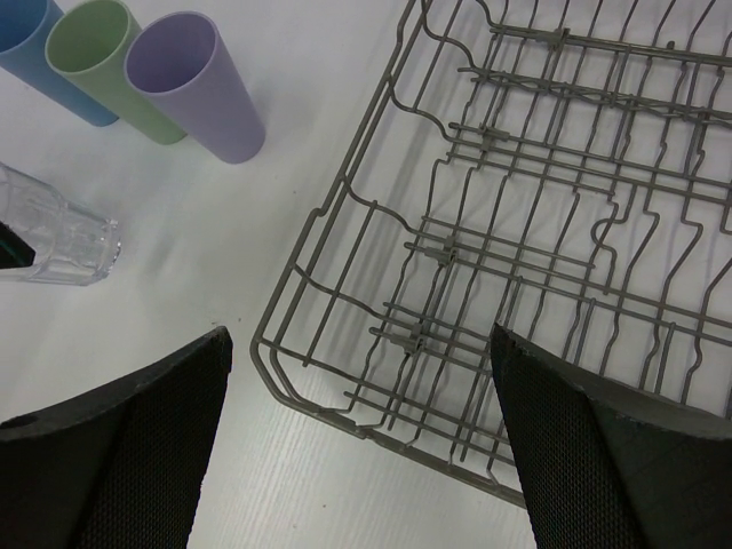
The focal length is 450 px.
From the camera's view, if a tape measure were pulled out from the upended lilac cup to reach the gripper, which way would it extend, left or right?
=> right
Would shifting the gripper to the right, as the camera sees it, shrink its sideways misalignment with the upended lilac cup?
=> no
